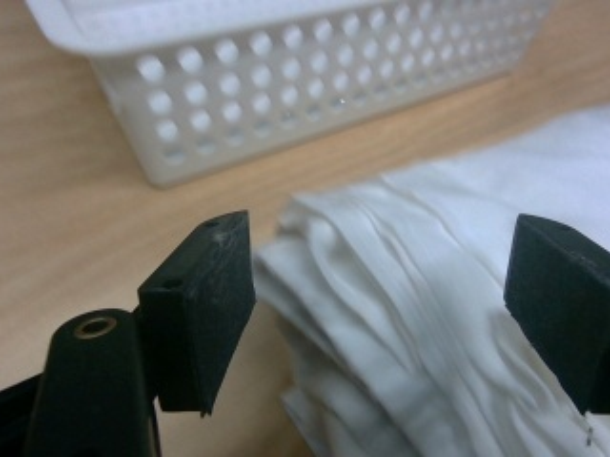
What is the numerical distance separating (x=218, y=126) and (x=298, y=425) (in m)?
0.134

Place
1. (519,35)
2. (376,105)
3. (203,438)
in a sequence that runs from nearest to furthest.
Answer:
(203,438), (376,105), (519,35)

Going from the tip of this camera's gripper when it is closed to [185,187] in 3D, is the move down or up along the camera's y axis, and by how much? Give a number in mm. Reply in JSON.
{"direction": "up", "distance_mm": 28}

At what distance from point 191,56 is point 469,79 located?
203 mm

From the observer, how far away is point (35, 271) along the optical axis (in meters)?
0.187

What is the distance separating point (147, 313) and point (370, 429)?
0.085 metres

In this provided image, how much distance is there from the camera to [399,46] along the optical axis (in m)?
0.220

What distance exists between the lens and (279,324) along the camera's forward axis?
0.169m

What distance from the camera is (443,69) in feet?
0.848

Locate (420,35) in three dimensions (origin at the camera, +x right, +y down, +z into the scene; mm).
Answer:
(63, -106, 221)

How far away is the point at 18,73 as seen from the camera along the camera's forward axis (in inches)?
10.19

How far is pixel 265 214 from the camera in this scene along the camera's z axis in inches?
8.28

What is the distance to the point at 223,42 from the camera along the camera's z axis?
6.45 inches

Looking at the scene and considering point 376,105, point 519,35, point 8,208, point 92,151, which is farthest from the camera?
point 519,35

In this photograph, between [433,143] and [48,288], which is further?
[433,143]

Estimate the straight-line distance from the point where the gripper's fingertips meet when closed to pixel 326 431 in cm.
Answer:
6.6

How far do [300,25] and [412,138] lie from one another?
0.103 m

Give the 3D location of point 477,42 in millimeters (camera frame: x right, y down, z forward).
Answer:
(111, -120, 256)

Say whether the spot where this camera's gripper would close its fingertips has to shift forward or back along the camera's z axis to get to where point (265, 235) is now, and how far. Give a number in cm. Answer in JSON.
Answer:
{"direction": "forward", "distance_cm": 9.2}

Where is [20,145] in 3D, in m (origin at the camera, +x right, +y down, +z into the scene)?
(-0.146, -0.043, 0.227)

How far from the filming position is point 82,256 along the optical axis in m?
0.192

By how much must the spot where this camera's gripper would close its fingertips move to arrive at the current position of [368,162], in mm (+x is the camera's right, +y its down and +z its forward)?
(17, -45, 123)

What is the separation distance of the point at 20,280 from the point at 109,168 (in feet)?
0.221

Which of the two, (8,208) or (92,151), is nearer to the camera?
(8,208)

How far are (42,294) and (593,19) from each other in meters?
0.466

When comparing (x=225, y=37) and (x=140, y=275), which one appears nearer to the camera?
(x=225, y=37)

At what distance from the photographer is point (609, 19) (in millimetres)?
356
